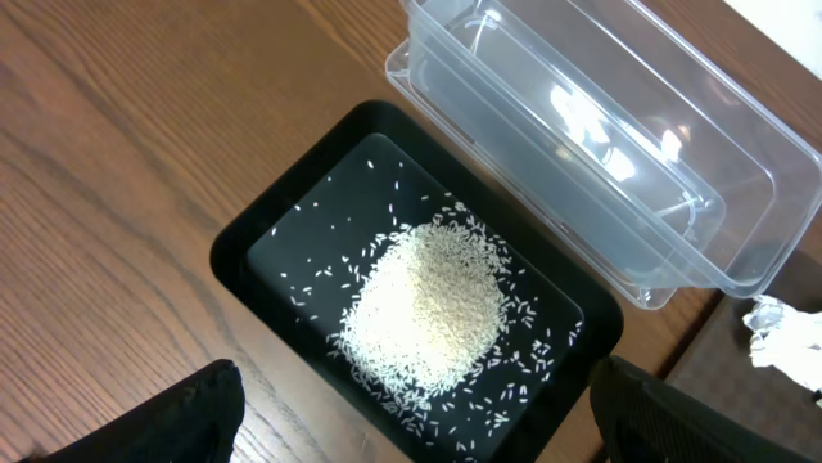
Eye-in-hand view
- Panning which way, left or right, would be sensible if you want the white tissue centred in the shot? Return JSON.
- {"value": "right"}
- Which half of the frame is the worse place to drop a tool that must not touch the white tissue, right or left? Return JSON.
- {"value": "right"}
